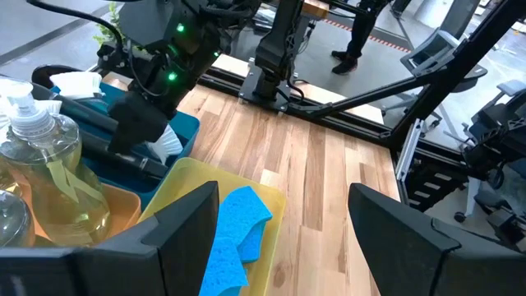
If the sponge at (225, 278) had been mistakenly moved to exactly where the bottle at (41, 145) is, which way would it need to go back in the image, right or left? right
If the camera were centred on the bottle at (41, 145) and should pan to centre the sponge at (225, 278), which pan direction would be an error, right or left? left
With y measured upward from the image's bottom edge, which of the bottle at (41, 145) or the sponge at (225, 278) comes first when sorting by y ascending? the sponge
